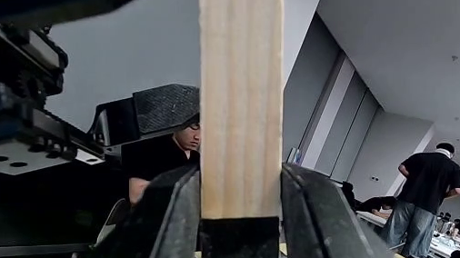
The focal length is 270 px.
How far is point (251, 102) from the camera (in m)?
0.094
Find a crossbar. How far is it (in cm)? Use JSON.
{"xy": [241, 54], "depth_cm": 9.3}
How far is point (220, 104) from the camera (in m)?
0.094
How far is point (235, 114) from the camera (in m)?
0.094
